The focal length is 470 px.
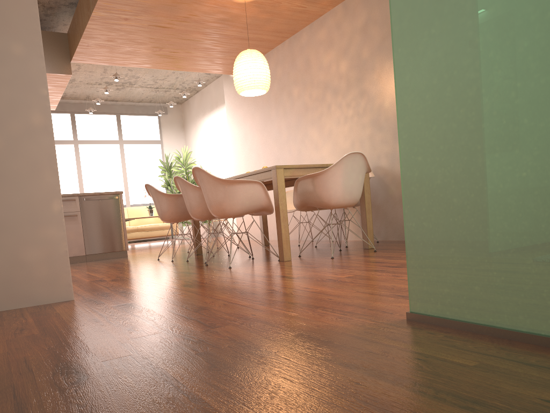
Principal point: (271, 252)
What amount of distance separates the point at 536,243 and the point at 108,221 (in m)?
5.85

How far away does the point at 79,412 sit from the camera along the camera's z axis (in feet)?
3.54

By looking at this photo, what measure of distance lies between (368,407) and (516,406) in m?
0.28

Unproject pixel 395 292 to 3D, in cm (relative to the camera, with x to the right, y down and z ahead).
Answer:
(57, 18, 218)

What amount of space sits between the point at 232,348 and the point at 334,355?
1.13 ft

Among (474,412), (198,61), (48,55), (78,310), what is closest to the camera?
(474,412)

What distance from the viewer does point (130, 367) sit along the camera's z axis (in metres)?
1.39

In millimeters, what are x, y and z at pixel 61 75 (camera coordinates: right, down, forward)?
(-2970, -2502, 6707)

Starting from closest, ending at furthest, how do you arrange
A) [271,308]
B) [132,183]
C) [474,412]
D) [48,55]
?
[474,412] → [271,308] → [48,55] → [132,183]

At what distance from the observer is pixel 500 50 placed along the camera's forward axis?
1.27 meters

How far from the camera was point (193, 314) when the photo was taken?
2.10 meters

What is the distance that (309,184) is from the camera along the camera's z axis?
4058 mm

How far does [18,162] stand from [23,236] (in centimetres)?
42

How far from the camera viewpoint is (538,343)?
1260 mm

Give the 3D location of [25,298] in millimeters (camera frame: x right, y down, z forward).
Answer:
(-1422, 263, 2740)

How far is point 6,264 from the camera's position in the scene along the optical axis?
2.69 meters

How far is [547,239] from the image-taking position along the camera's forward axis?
1.22m

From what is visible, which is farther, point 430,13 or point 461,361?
point 430,13

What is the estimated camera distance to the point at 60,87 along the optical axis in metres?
7.25

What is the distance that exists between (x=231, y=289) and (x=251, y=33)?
465 cm

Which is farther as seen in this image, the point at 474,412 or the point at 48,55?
the point at 48,55

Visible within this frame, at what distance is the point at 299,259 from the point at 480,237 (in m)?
2.74
